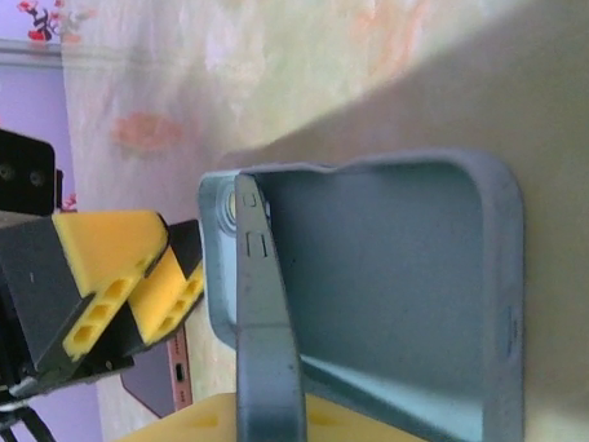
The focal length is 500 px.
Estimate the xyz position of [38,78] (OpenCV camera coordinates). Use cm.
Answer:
(-39.0, -21.8, 73.6)

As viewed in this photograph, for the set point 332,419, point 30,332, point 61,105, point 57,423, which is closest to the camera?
point 332,419

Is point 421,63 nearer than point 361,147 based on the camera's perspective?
Yes

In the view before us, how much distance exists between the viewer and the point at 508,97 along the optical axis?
0.344 feet

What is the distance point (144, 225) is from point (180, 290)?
0.05m

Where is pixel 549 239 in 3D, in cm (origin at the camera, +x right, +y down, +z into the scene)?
(4.9, 0.4, 9.9)

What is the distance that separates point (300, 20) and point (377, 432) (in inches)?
5.24

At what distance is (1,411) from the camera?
0.762 feet

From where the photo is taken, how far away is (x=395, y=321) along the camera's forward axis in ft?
0.43

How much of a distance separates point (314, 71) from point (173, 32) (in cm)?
14.4

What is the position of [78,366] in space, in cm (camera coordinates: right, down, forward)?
(-8.9, 6.0, 20.1)

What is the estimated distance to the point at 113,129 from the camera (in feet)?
1.37

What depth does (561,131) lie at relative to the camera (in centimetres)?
9.6

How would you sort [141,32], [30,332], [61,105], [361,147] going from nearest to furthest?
[361,147], [30,332], [141,32], [61,105]

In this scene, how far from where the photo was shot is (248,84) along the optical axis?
201 mm

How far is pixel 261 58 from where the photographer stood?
19.0cm

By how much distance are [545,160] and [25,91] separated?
794mm

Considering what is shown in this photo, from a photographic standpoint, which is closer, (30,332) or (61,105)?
(30,332)

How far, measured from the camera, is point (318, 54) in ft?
0.52

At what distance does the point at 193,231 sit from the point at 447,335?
0.462ft

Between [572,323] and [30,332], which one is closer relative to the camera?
[572,323]

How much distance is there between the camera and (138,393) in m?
0.36

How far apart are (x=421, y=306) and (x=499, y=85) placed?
0.174ft
